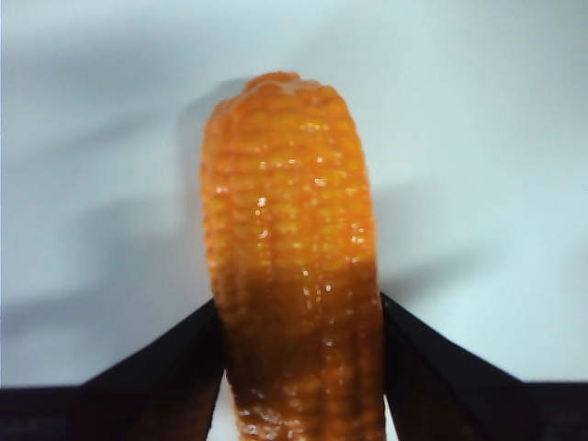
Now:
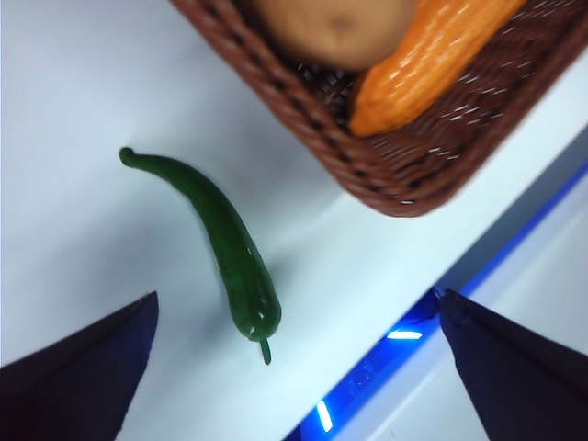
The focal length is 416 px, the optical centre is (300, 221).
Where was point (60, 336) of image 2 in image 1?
out of view
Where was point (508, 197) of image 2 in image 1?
out of view
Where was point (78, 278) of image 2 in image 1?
out of view
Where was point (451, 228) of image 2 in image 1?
out of view
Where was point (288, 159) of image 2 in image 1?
out of view
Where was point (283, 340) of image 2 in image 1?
out of view
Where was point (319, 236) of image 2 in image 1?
out of view
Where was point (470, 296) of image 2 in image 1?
out of view
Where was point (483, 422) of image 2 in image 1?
on the gripper
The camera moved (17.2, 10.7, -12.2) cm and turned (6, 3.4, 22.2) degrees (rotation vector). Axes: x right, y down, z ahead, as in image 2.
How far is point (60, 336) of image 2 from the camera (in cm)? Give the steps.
Same point in image 1: out of view, so can't triangulate
Depth ≈ 24.4 cm
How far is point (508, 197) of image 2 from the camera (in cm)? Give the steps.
Same point in image 1: out of view, so can't triangulate
Depth ≈ 33.1 cm
